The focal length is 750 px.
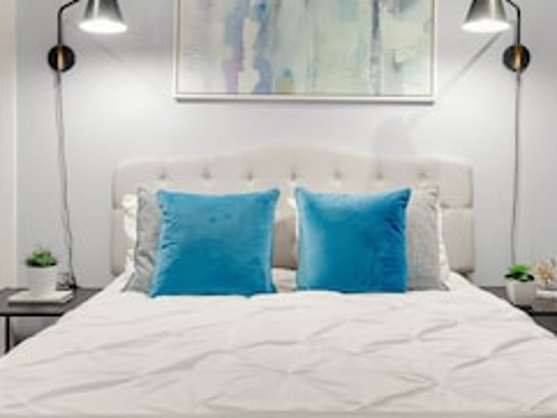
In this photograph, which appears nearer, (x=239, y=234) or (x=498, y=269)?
(x=239, y=234)

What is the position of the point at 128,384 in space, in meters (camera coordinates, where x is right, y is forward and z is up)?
(-0.32, 1.65, -0.37)

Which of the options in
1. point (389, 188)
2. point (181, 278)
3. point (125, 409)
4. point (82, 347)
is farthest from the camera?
point (389, 188)

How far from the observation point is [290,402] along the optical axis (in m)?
1.55

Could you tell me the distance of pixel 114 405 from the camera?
1536 millimetres

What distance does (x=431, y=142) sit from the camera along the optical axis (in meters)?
3.40

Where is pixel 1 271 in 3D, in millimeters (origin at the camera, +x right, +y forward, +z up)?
(-1268, 3493, -281)

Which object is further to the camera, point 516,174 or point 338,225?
point 516,174

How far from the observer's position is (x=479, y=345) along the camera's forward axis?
194cm

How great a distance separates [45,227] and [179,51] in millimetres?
1011

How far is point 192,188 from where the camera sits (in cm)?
333

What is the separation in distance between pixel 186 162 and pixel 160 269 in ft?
2.63

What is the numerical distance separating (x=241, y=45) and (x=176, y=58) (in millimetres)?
301

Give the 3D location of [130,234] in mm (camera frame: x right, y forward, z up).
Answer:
(-638, 3280, -106)

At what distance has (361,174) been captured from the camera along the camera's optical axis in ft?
11.0

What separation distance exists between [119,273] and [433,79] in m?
1.67

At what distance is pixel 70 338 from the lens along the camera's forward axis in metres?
2.05

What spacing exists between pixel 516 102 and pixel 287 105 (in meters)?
1.04

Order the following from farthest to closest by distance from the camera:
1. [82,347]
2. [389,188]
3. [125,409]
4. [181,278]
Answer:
[389,188] → [181,278] → [82,347] → [125,409]

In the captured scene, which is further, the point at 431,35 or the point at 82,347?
the point at 431,35

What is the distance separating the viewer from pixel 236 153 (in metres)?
3.39

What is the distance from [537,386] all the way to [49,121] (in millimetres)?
2550

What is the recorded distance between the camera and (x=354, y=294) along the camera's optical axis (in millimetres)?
2653
